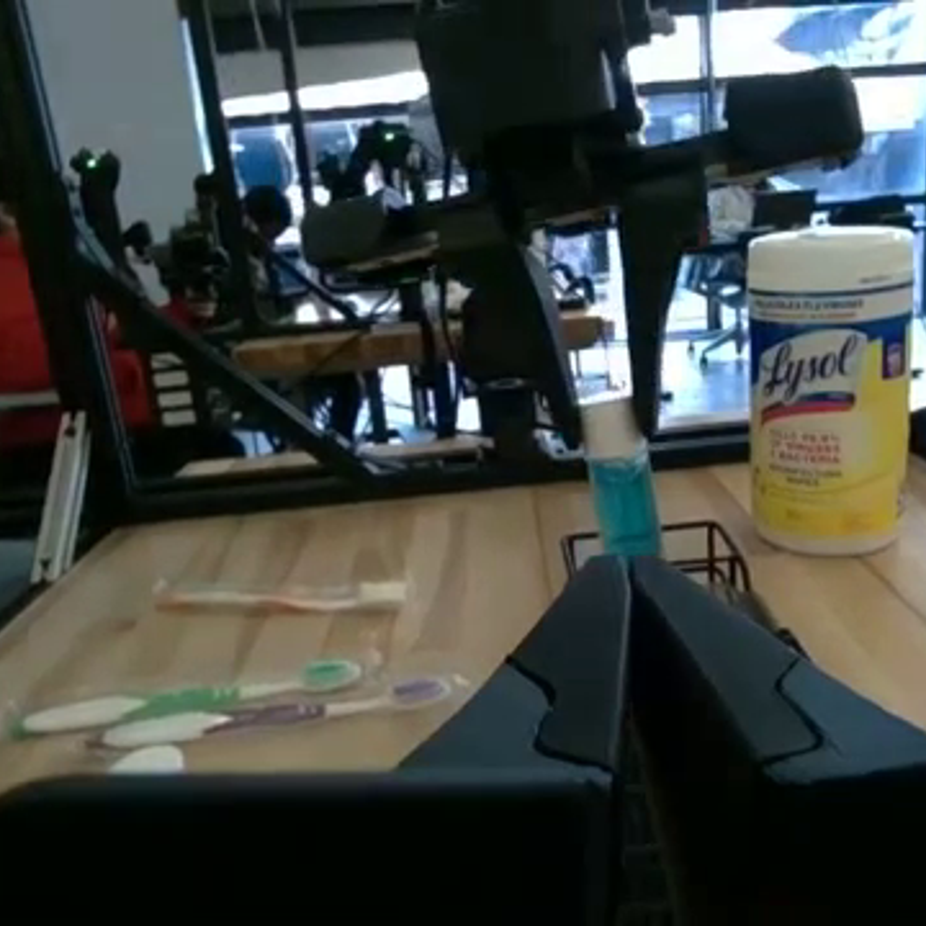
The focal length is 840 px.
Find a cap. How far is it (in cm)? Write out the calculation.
Pixel: (610, 433)
Opposite edges: (608, 392), (615, 456)
Span in pixels = √((615 - 608)² + (456 - 392)²) = 64 px
True span ≈ 2.2 cm
Depth = focal length × true span / span in pixels = 840 × 2.2 / 64 = 28.9 cm
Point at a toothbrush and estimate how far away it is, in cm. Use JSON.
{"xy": [417, 693], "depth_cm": 44.9}
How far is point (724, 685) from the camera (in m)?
0.071
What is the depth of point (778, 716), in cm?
6.5
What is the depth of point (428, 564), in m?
0.608
